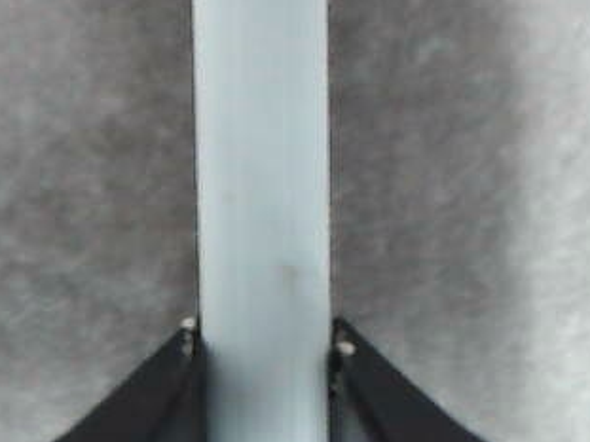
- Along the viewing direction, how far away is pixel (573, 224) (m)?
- 0.149 metres
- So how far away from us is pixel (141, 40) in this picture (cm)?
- 13.8 centimetres
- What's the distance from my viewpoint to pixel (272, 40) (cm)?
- 11.1 centimetres
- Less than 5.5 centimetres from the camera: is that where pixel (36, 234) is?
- No
